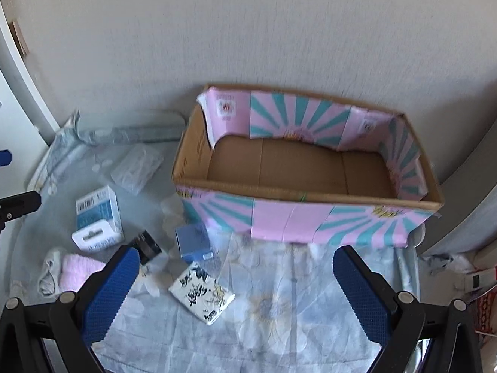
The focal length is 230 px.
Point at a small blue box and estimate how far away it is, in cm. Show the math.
Pixel: (192, 237)
Opposite edges: (178, 247), (209, 239)
Size in the image = sqrt((209 - 178)^2 + (247 - 239)^2) = 32 px
Real size: about 3.7 cm
Distance = focal length * real size / size in the image = 230 * 3.7 / 32 = 26.6 cm
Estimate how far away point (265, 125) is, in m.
0.355
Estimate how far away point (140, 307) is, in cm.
24.4
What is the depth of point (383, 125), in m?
0.310
